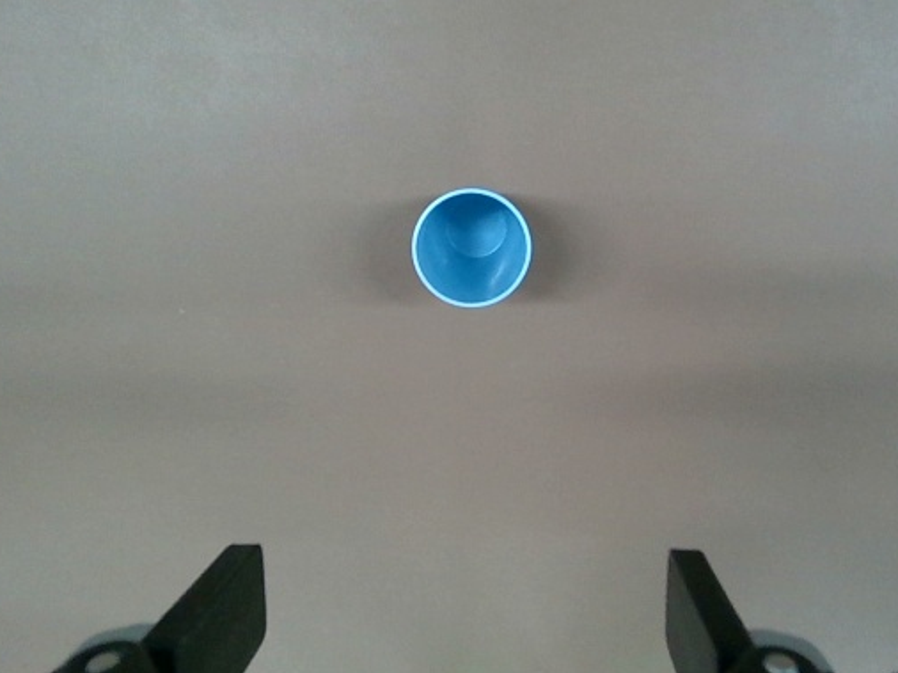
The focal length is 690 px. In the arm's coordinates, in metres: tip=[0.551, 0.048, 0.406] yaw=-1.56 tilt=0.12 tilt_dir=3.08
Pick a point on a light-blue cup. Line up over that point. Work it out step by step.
Light-blue cup: pixel (471, 247)
Where the gripper would land: (500, 297)
Gap right in the picture ≈ -0.026 m
Gap up in the picture ≈ 0.020 m
Picture right, in the arm's axes = (cos(yaw), sin(yaw)) = (cos(-1.56), sin(-1.56)) = (0.011, -1.000)
Picture up, in the arm's axes = (-sin(yaw), cos(yaw)) = (1.000, 0.011)
Move = gap right × picture right + gap up × picture up = -0.026 × (0.011, -1.000) + 0.020 × (1.000, 0.011) = (0.020, 0.026) m
Goal = tip + move = (0.551, 0.048) + (0.020, 0.026) = (0.571, 0.074) m
Distance to move = √(0.020² + 0.026²) = 0.033 m
Lined up to begin with (within 0.02 m)? 0.033 ≥ 0.02, so no
